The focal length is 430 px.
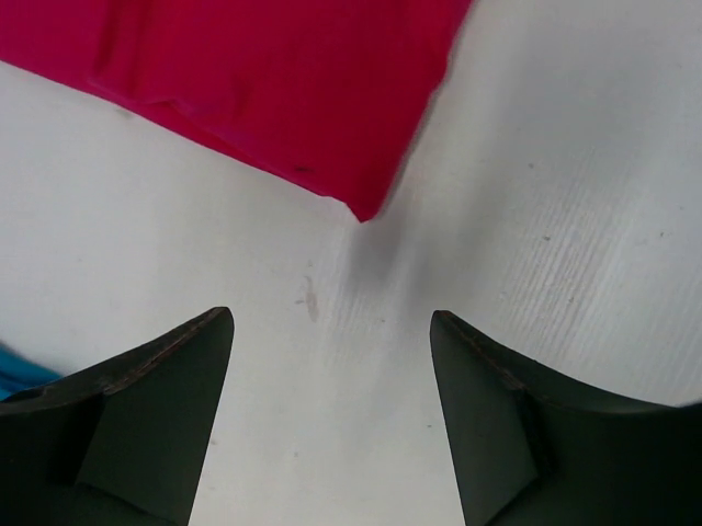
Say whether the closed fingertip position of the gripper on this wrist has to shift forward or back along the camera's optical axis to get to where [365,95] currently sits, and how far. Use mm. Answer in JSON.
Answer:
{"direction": "forward", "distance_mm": 56}

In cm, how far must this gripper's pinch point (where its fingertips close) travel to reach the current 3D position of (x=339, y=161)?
9.4

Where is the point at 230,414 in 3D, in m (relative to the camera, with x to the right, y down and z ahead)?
(-0.080, 0.100, 0.294)

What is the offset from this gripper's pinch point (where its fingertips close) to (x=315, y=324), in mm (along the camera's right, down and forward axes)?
(-14, 17, 118)

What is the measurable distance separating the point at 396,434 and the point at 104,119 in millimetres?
277

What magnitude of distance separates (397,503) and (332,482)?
0.145ft

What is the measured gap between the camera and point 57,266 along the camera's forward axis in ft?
1.005

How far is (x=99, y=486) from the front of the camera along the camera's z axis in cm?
7.2

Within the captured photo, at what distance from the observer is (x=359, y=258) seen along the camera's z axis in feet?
0.834

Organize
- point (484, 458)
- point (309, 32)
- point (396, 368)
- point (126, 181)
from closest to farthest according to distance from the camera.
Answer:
point (484, 458) → point (309, 32) → point (396, 368) → point (126, 181)

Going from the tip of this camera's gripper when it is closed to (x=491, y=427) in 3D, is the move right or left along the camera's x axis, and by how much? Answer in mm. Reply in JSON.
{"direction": "right", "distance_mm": 36}

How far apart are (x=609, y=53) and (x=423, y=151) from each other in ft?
0.325

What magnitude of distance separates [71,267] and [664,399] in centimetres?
38.2

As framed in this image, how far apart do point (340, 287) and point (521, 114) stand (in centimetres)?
13.7

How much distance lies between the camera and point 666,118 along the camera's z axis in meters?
0.206

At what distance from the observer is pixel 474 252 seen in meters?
0.238

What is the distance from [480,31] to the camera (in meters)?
0.218

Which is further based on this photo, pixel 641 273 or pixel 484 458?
pixel 641 273

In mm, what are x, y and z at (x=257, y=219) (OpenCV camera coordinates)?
(-55, -31, 265)

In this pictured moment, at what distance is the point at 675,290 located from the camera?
218 mm

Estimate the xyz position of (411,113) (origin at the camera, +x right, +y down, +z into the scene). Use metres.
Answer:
(0.032, -0.076, 0.208)

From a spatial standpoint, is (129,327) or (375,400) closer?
(375,400)

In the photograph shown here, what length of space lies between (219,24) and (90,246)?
17.9 cm

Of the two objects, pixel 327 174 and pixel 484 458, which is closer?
pixel 484 458

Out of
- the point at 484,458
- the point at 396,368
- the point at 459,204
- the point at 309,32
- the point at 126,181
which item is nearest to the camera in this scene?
the point at 484,458

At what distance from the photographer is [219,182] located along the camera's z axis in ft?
0.873

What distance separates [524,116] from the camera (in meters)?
0.220
